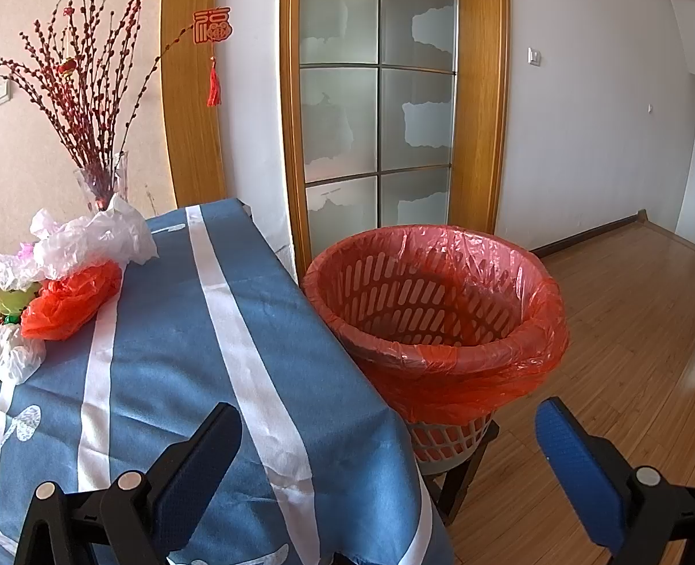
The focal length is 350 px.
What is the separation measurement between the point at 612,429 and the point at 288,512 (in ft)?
4.082

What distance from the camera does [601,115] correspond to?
170.8 cm

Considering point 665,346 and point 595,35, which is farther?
point 595,35

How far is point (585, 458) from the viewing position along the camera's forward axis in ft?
0.210

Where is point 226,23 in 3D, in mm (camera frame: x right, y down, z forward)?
(-211, -421, 441)

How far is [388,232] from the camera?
482 mm

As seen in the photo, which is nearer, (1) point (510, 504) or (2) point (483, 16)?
(1) point (510, 504)

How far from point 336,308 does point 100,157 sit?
1.904ft

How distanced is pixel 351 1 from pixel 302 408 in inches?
60.60

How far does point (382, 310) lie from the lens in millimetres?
521

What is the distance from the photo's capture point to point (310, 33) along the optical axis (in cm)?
114.3

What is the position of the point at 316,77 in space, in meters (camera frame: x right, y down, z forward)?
(-0.145, -0.815, 1.246)

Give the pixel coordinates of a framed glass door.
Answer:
(379, 101)

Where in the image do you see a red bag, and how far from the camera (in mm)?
(436, 308), 526 mm

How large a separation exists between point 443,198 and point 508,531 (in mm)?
1575

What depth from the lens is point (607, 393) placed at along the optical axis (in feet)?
3.403

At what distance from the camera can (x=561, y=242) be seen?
2.045 metres

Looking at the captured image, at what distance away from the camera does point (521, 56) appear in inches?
49.96

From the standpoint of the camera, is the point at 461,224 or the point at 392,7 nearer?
the point at 392,7
